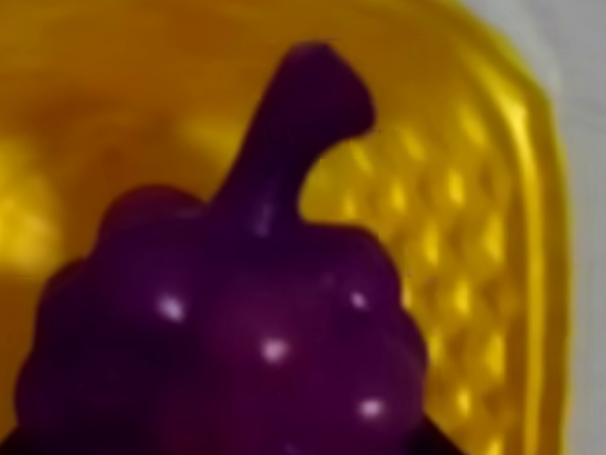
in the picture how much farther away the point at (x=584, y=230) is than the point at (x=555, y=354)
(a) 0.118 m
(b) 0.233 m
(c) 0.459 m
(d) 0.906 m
a
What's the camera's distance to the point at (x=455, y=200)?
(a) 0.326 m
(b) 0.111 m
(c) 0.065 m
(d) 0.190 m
d
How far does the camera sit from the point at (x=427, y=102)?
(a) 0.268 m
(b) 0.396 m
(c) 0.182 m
c
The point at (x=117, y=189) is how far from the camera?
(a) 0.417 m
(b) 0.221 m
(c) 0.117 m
b
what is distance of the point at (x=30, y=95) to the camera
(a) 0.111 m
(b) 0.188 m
b
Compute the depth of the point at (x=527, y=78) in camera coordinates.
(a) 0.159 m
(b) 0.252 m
a
